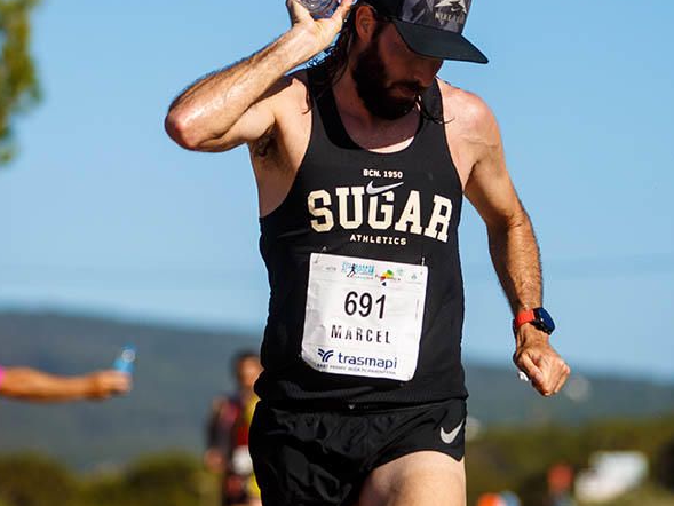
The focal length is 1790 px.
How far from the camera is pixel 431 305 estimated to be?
18.1 feet

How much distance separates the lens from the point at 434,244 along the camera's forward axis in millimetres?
5510

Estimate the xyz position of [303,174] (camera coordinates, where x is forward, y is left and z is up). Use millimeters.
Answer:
(5410, 100, 237)

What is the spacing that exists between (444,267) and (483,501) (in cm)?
6127

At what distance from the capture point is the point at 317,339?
5419 mm

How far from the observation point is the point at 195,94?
17.0 ft

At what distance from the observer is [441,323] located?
18.2 feet

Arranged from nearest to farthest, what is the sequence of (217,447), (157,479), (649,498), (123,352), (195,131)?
(195,131)
(123,352)
(217,447)
(649,498)
(157,479)

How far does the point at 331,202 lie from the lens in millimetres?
5409

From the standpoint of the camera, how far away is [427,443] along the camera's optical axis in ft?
17.8

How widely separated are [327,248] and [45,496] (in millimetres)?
52148

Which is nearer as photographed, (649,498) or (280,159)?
(280,159)

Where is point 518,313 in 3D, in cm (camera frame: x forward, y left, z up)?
(589, -60, -20)

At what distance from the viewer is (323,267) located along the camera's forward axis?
5.42 m

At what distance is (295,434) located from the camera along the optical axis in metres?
5.39

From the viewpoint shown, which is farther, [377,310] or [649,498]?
[649,498]

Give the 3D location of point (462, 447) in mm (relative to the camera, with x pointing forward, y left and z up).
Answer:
(5569, -390, -601)

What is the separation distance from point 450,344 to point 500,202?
61 centimetres

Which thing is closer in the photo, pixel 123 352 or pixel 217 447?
pixel 123 352

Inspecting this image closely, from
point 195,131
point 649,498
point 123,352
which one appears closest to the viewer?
point 195,131

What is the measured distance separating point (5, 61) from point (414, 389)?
44.5ft

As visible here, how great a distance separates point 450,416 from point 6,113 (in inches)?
533

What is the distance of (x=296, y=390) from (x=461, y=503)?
598 mm
